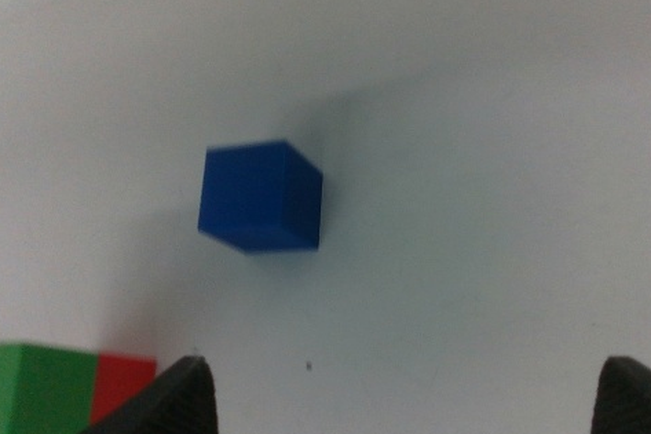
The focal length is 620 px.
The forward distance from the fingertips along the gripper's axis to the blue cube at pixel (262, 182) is 23 centimeters.
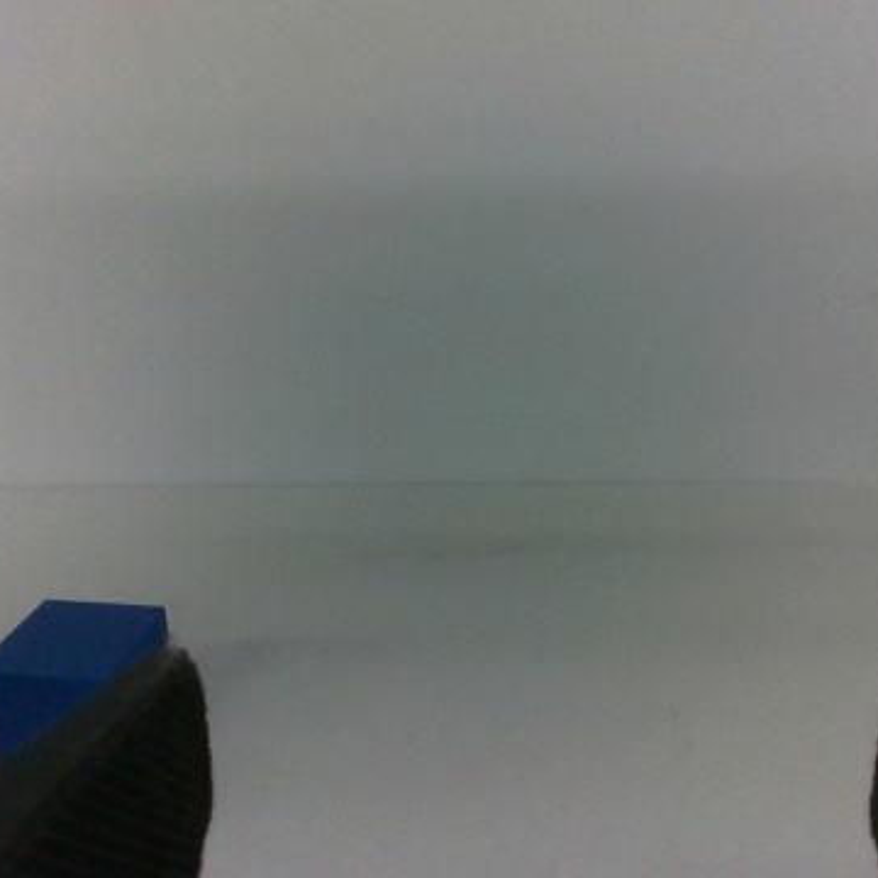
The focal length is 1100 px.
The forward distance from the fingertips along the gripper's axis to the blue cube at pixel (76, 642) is 26 centimeters.
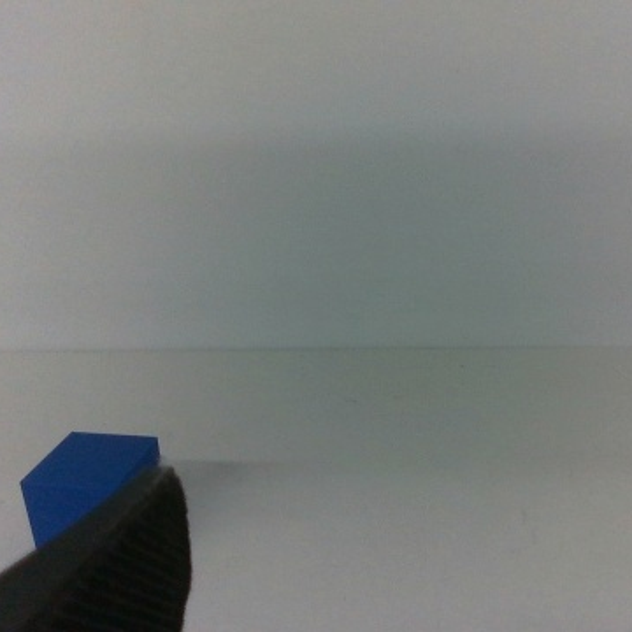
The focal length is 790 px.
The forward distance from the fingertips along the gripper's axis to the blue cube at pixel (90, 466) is 25 centimeters.
